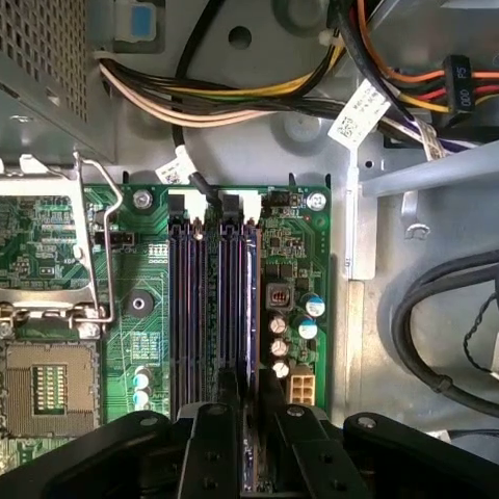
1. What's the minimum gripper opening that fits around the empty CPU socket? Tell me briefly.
About 4.0 centimetres.
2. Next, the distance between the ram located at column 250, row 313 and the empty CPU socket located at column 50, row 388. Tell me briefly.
approx 9.1 centimetres
